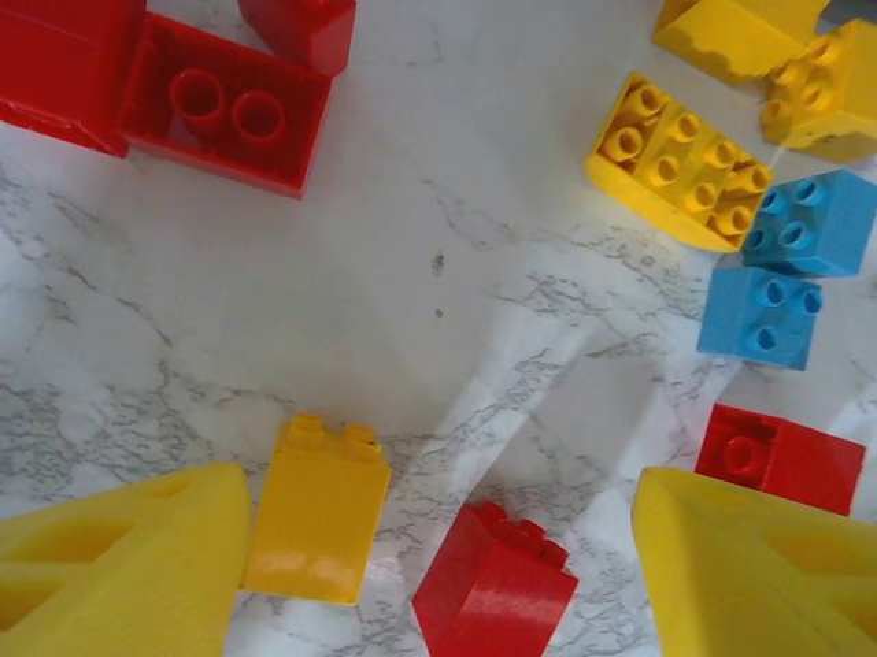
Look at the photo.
In a per-half count of items, which half's total, right or left, does the blue lego located at x=811, y=229 add to? -> right
A tool is carried from the red lego located at x=495, y=594 straight over to the blue lego located at x=811, y=229. Does it head right or left in the picture? -> right
If the picture were reflected across its vertical centre line, is the yellow lego located at x=318, y=513 then to the right or left of the red lego located at x=495, y=594? -> right
